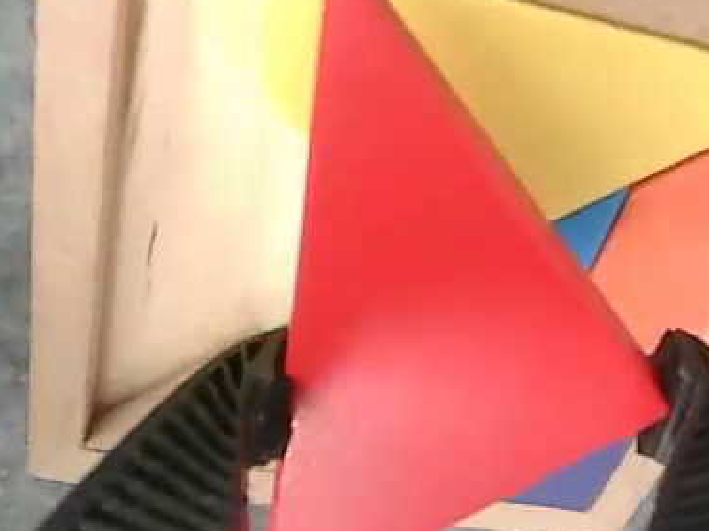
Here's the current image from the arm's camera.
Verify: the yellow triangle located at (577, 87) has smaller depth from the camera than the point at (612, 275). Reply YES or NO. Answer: YES.
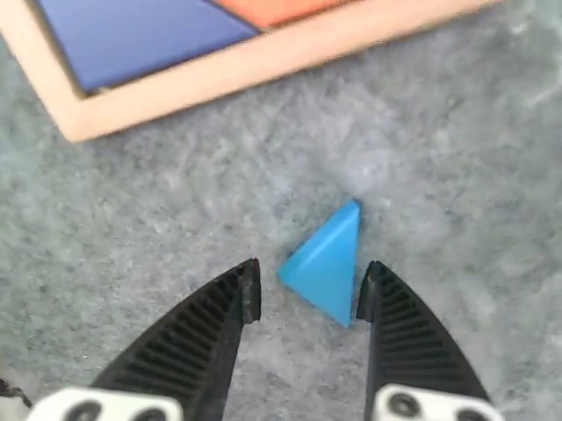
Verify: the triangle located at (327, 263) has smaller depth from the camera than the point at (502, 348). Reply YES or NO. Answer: YES.
